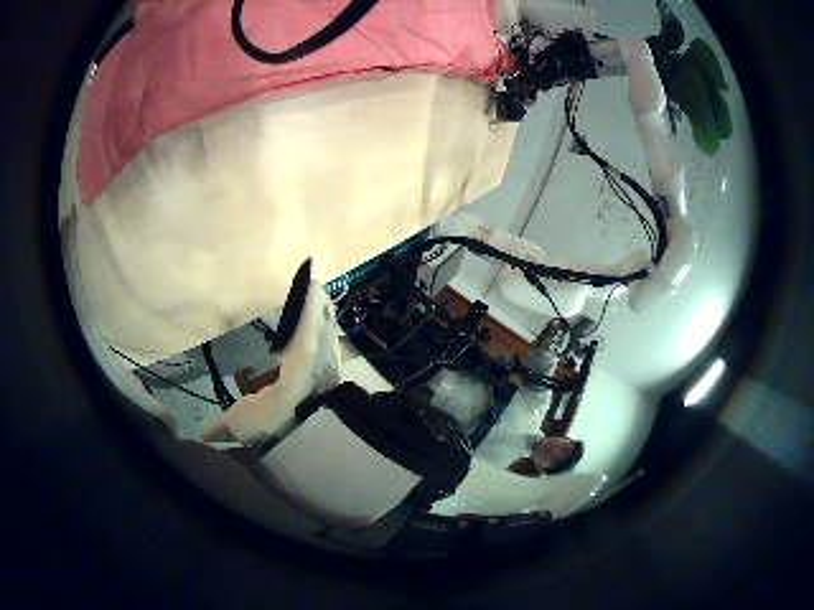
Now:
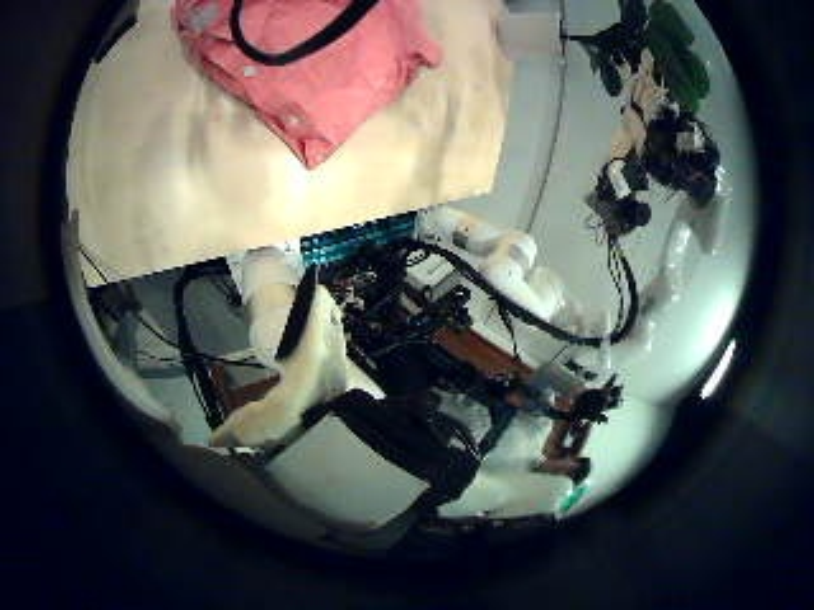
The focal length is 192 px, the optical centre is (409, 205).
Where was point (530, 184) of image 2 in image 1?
[536, 169]
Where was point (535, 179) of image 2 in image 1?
[541, 164]
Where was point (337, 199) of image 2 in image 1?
[364, 236]
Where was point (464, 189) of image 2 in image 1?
[478, 188]
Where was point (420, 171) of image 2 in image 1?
[443, 185]
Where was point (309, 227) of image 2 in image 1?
[338, 268]
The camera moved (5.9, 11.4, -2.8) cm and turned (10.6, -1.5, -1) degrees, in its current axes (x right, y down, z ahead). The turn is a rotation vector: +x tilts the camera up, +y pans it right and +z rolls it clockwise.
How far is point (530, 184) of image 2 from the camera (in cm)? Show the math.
Match in image 1: (536, 169)
Lens distortion: too large to triangulate
Depth ≈ 106.0 cm
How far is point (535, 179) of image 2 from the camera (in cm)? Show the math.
Match in image 1: (541, 164)
Lens distortion: too large to triangulate
Depth ≈ 103.2 cm
